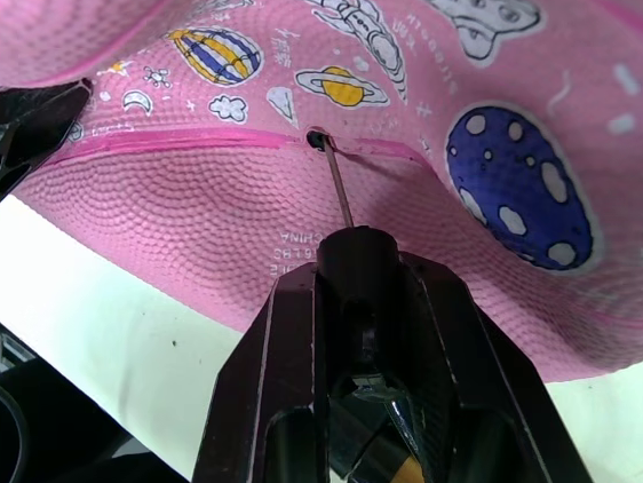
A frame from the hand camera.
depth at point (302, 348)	2.6 inches
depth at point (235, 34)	3.5 inches
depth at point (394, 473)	7.0 inches
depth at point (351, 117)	3.8 inches
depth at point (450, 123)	2.7 inches
